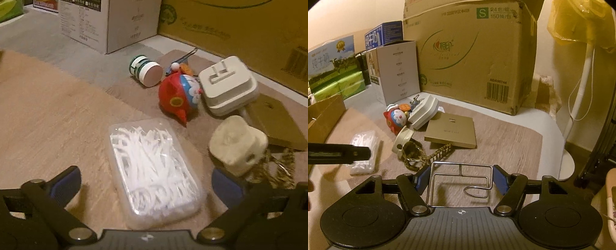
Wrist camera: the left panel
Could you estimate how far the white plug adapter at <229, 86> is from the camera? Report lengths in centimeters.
About 23.3 centimeters.
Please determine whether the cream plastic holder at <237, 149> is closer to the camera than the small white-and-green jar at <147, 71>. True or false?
True.
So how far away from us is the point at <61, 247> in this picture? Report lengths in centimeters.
About 5.5 centimeters.
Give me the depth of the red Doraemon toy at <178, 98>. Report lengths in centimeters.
About 22.0 centimeters.
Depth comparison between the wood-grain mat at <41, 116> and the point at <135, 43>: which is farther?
The point at <135, 43>.
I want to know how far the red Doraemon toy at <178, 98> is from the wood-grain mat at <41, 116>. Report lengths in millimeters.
About 142 millimeters.
